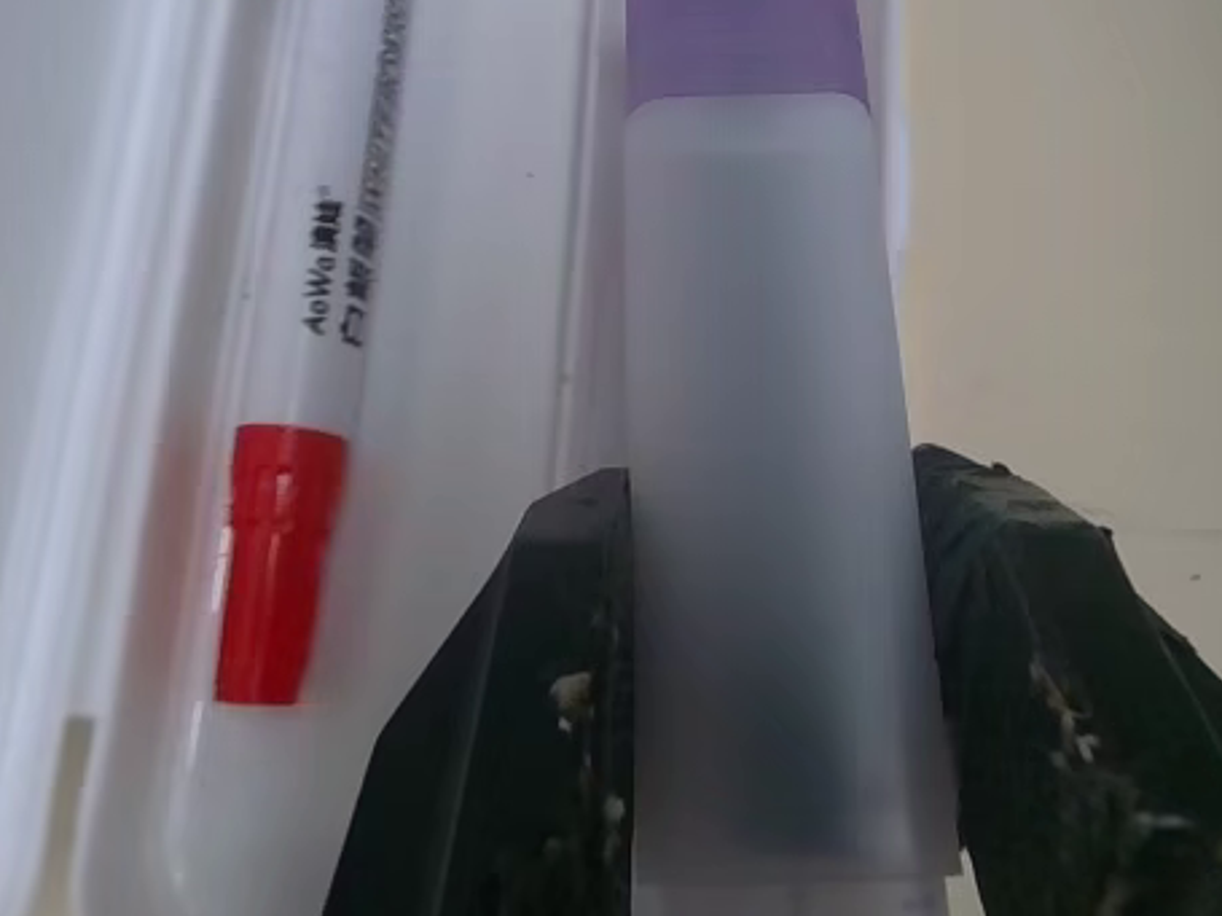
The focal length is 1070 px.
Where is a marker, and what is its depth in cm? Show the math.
Position in the image: (318, 272)
Endpoints: (272, 225), (378, 238)
Size in pixels = sqrt((378 - 272)**2 + (238 - 225)**2) = 107 px
Actual size ~ 1.4 cm
Depth = focal length * actual size / size in pixels = 1070 * 1.4 / 107 = 14.0 cm
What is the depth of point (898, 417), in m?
0.090
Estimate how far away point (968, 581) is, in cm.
7.7
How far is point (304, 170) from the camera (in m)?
0.137
